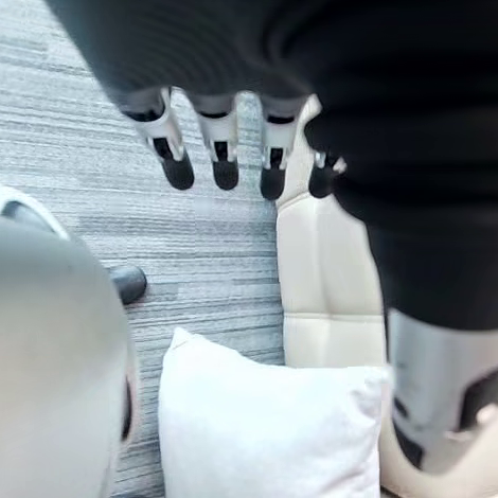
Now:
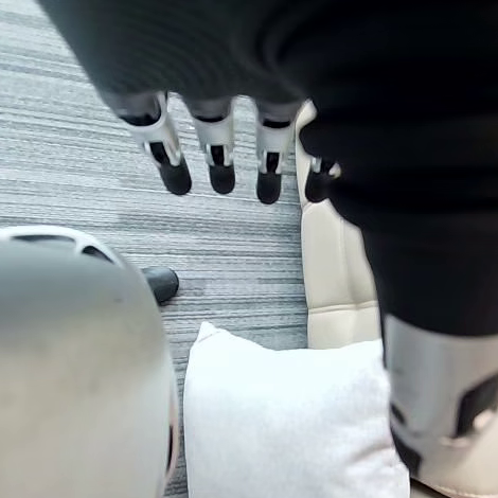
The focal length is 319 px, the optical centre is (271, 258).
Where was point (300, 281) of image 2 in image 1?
[276, 280]
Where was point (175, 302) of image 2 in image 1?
[145, 308]
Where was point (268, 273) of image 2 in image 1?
[243, 274]
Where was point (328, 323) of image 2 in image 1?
[302, 328]
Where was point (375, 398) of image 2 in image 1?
[346, 431]
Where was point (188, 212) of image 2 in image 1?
[156, 213]
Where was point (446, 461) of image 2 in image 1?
on the gripper
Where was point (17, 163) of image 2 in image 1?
out of view
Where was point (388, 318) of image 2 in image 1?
on the gripper
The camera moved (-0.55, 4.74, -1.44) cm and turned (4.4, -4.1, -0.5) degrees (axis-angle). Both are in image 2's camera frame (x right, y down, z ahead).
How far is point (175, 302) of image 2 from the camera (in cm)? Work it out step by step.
Match in image 1: (145, 308)
Lens distortion: small
With the camera's turn undone = (145, 308) rotated by (-4.4, 4.1, 0.5) degrees = (169, 331)
Shift in y = 331 - 302 = 29 px
Pixels from centre = 331 - 258 = 73 px
Depth = (focal length * move down - pixels from centre * move ahead) / shift = (319 * 4.74 - 73 * (-1.44)) / 29 = (1512.06 - (-105.12)) / 29 = 1617.18 / 29 = 55.8 cm
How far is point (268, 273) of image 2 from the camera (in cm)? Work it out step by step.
Match in image 1: (243, 274)
Lens distortion: small
With the camera's turn undone = (243, 274) rotated by (-4.4, 4.1, 0.5) degrees = (266, 298)
Shift in y = 298 - 273 = 25 px
Pixels from centre = 298 - 258 = 40 px
Depth = (focal length * move down - pixels from centre * move ahead) / shift = (319 * 4.74 - 40 * (-1.44)) / 25 = (1512.06 - (-57.6)) / 25 = 1569.66 / 25 = 62.8 cm
